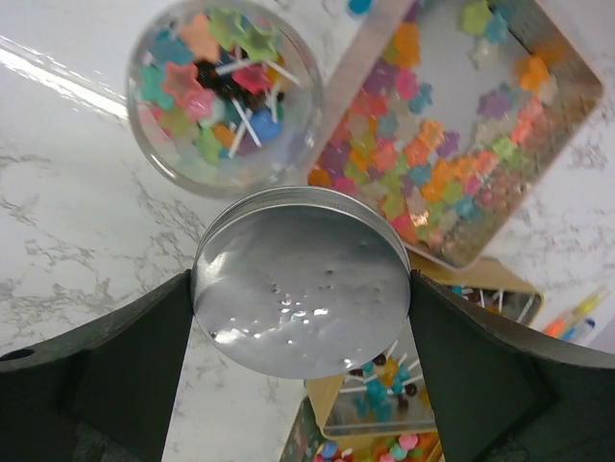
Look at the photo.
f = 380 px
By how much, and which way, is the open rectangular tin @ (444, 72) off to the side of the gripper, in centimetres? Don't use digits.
right: eleven centimetres

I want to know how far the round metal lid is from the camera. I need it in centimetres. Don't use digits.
fourteen centimetres

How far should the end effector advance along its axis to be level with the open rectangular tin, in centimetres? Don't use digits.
nineteen centimetres

